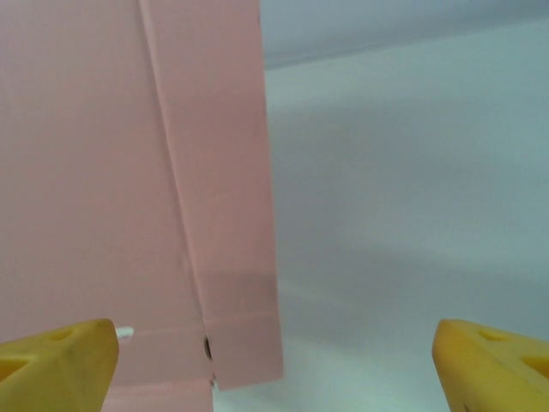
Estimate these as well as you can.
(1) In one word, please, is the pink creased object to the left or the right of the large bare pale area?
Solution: Left
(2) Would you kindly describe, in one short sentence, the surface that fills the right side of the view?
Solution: It is a plain, smooth, pale whitish-blue surface.
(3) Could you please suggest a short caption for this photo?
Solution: Pink cardboard between yellow gripper fingers
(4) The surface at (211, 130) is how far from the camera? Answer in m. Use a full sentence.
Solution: In this image, the depth of the surface at (211, 130) is roughly 0.101m.
